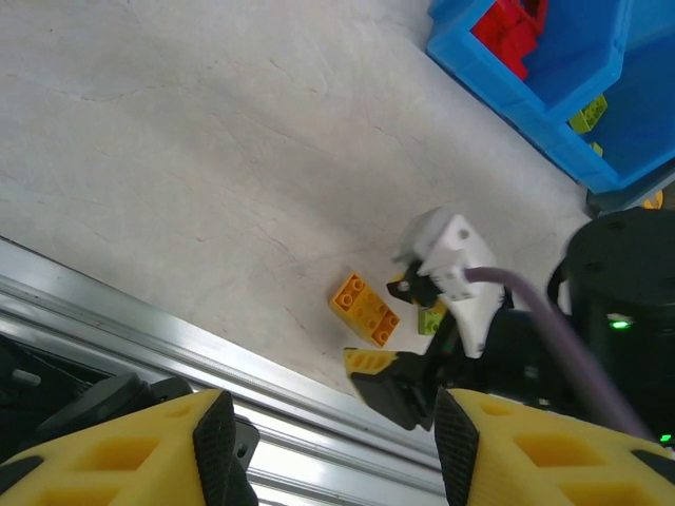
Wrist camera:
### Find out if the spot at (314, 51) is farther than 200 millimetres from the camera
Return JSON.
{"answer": true}

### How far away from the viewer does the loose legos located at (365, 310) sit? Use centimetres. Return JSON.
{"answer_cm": 34}

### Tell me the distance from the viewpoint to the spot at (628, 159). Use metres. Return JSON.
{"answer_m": 0.49}

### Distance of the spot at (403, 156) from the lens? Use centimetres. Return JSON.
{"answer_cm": 40}

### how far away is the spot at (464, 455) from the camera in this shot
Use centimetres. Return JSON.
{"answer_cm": 8}

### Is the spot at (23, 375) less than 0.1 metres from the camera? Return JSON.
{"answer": false}

